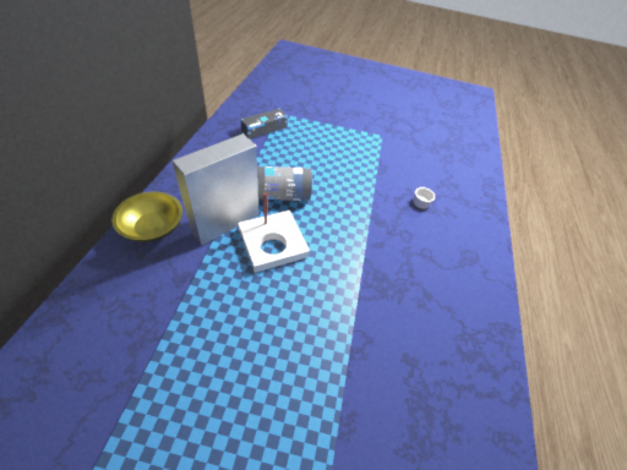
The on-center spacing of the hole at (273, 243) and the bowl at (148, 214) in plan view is 7.2 in.
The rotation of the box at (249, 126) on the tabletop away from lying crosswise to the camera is 35 degrees.
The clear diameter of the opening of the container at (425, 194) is 1.2 in.
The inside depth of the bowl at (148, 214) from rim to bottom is 0.9 in.
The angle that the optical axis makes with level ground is 51 degrees.
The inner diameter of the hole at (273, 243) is 1.6 in.
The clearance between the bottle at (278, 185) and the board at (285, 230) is 1.0 in.
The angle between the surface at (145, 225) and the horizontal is 0 degrees.
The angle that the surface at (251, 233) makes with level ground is 0 degrees.
